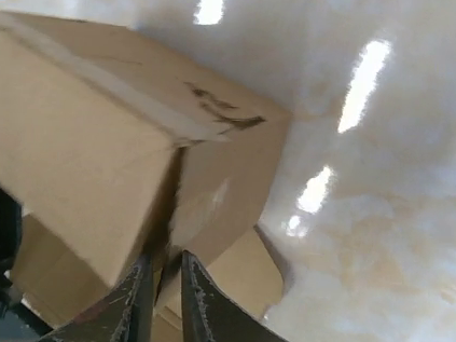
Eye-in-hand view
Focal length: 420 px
The box @ 59,287 is where the cardboard @ 130,147 needs to go. Does it have to move closer to the camera or farther from the camera?
Farther.
Does a leftward translation of the gripper move it away from the cardboard @ 130,147? Write 1 for yes and 0 for no.
0
Which horizontal direction in the frame leads the cardboard @ 130,147 to the box @ 59,287?
Left.
Image-space vertical direction needed to move the cardboard @ 130,147 onto the box @ 59,287: up or down?
Down.
